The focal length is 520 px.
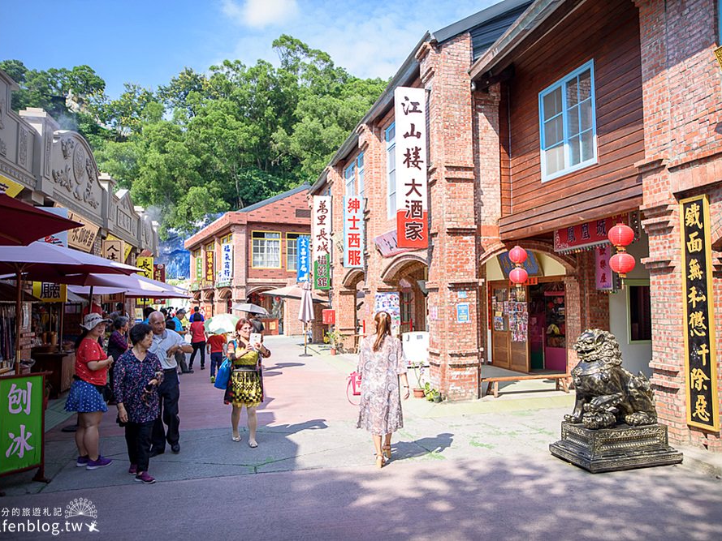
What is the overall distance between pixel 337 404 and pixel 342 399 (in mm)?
489

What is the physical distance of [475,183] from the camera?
33.0 feet

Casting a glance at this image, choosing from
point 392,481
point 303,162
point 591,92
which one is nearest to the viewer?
point 392,481

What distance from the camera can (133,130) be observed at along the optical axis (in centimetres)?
5088

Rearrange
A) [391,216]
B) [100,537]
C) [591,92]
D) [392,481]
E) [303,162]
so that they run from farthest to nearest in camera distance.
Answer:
[303,162]
[391,216]
[591,92]
[392,481]
[100,537]

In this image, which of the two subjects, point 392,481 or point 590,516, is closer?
point 590,516

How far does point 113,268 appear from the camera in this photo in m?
7.09

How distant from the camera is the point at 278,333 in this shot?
30286 millimetres

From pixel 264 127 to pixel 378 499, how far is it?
40507 mm

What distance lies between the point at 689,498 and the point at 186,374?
41.3 feet

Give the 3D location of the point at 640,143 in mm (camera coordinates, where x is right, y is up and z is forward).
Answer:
(3883, 1761, 7088)

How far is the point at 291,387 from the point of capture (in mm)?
11639

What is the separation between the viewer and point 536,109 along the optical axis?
959cm

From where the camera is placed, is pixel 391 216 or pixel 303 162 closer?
pixel 391 216

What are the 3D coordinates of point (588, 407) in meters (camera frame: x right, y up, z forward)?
(2.57, -1.55, 5.78)

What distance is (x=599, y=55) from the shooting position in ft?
26.3

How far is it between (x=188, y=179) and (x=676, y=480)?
38901 mm

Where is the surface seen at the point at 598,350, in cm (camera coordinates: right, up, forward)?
(276, -93, 592)

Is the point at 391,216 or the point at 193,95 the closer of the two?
the point at 391,216

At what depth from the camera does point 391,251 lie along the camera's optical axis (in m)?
13.2

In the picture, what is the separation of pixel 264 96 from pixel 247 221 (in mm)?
18035

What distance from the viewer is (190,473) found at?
573cm

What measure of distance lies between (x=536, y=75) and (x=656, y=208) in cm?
437
